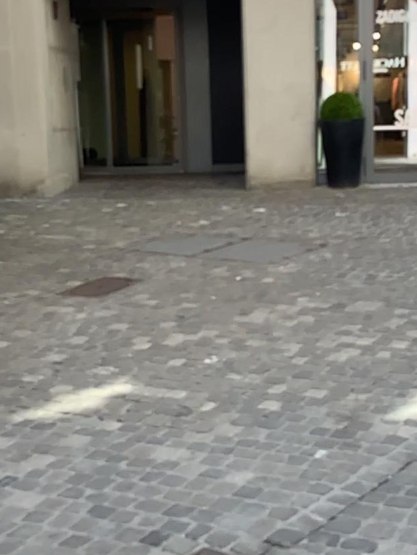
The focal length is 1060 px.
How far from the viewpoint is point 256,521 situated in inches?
129

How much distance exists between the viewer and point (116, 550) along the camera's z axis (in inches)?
123

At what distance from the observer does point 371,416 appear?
4.10m

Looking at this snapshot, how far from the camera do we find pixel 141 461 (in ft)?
12.4

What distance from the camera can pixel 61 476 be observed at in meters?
3.70

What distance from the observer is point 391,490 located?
3.40m

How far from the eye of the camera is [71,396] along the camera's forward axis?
454 cm
